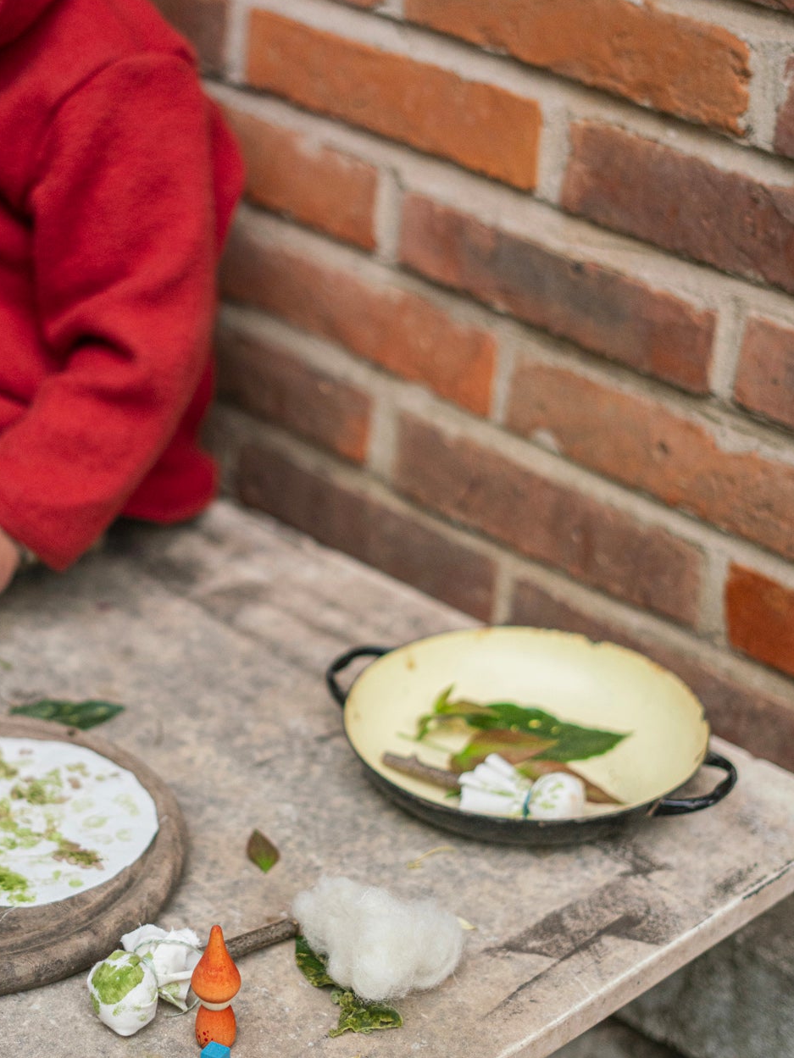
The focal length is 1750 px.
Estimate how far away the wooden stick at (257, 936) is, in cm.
124.7
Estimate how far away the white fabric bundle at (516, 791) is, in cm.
137.9
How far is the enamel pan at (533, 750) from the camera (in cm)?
148.2
